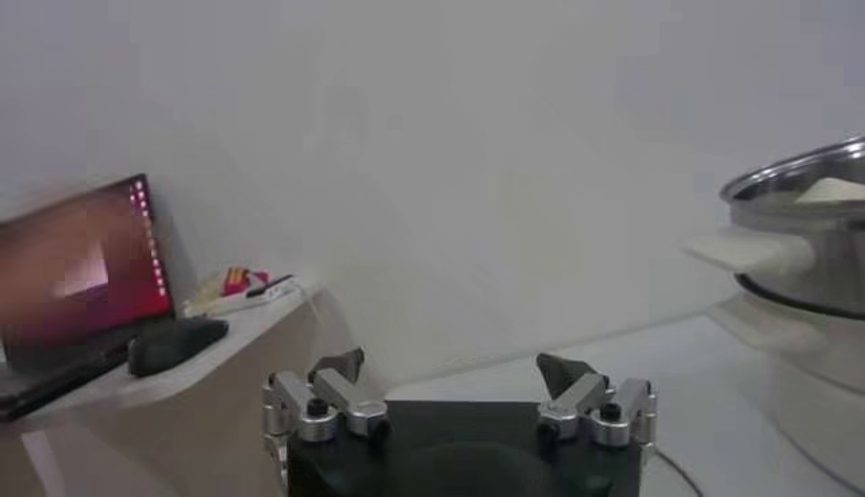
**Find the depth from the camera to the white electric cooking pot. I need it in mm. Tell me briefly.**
I'd estimate 282 mm.

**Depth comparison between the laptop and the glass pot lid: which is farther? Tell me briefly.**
Probably the laptop.

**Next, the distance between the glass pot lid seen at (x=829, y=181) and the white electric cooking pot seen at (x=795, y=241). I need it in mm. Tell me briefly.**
~155 mm

